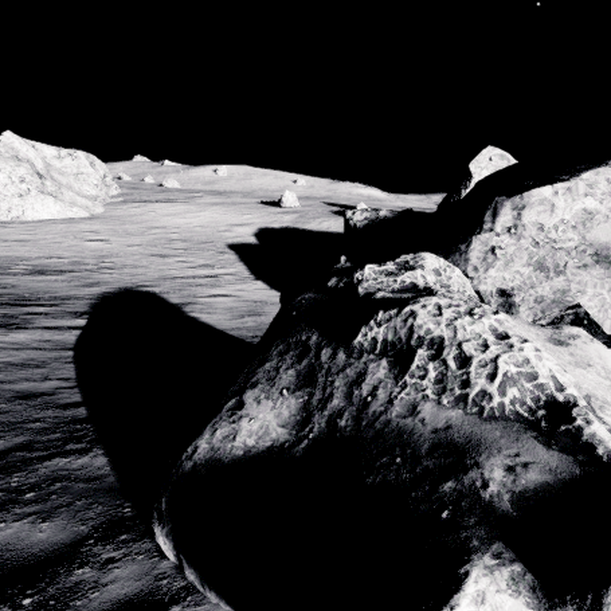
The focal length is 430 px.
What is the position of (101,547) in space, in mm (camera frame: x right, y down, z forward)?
(-1877, 2267, 4302)

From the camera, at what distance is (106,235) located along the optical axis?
34.6m

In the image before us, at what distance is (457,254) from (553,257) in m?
3.05

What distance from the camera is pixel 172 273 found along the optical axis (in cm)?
2669

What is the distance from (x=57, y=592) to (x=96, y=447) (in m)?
3.02

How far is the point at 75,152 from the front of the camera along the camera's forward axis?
51680mm

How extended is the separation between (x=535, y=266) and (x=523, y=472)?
12.3 metres

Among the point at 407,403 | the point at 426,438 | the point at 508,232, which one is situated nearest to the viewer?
the point at 426,438

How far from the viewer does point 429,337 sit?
339 cm

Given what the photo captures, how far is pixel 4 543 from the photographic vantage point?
173 inches

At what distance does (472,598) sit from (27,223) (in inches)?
1705

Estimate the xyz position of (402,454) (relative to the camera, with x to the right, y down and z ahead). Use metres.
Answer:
(0.67, 1.01, 2.86)

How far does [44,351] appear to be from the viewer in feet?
41.7

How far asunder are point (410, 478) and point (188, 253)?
30.7m

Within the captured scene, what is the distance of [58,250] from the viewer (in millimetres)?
29535

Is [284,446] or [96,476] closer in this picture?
[284,446]

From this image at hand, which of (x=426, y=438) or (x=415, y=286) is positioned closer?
(x=426, y=438)

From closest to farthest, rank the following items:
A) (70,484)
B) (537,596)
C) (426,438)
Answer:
(537,596), (426,438), (70,484)

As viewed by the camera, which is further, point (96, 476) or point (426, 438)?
point (96, 476)

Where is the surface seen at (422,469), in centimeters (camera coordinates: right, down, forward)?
(76, 104, 268)

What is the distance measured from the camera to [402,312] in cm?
365

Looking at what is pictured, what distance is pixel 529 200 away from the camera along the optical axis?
42.6 feet

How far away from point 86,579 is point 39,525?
43.6 inches
